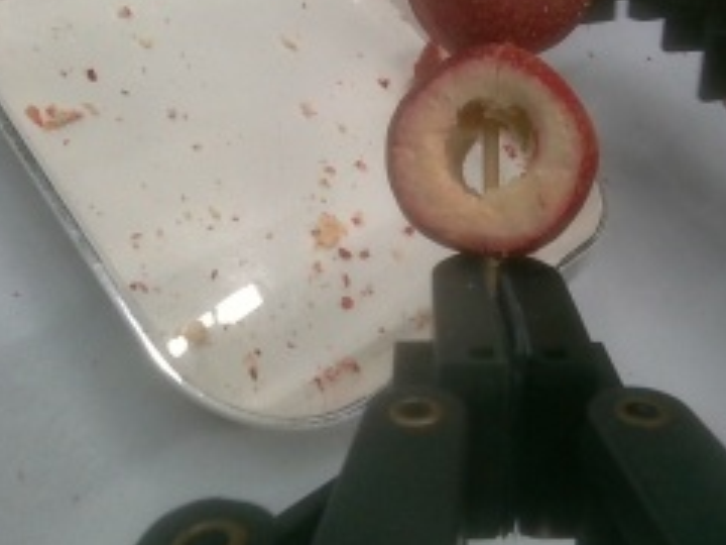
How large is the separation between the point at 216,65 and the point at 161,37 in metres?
0.015

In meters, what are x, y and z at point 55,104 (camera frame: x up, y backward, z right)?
(0.038, -0.155, -0.069)

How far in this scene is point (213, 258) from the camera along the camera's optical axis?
0.152 metres

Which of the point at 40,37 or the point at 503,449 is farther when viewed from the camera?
the point at 40,37

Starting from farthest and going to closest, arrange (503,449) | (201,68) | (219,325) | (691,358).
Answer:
(691,358)
(201,68)
(219,325)
(503,449)

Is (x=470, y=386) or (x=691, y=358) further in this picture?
(x=691, y=358)

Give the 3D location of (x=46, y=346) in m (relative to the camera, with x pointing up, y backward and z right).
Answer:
(-0.014, -0.131, -0.060)

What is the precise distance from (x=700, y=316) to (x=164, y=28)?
0.196 m

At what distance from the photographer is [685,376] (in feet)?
0.669

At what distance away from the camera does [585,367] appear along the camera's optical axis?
0.076 m

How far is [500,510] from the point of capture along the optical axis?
0.241ft

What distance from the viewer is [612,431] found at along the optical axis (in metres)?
0.063

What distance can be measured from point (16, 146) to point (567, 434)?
0.111 metres

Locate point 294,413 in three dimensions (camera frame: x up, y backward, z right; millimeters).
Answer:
(-30, -141, -14)

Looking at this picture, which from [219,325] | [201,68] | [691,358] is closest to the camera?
[219,325]

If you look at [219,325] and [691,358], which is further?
[691,358]

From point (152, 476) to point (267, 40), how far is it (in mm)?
126

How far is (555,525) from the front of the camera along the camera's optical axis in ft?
0.248

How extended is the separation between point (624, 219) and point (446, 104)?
0.168 metres

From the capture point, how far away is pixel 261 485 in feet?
0.438

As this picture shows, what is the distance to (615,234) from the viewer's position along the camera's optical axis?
0.225m

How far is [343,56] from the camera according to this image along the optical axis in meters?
0.205

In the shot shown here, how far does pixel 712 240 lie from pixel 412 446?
233 mm
